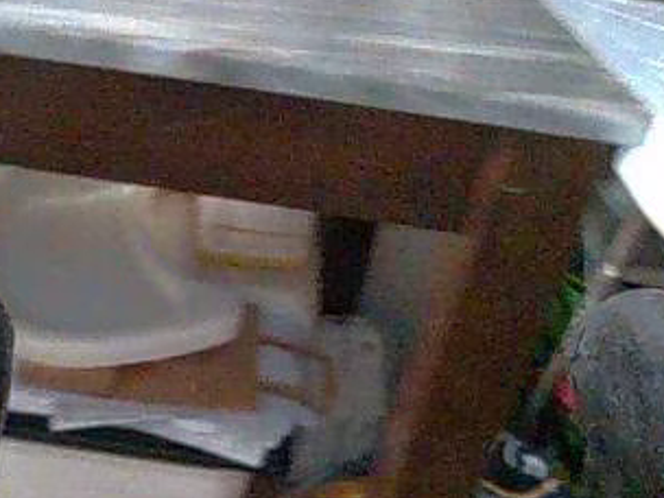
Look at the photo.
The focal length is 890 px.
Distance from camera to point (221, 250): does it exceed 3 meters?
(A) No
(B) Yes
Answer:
A
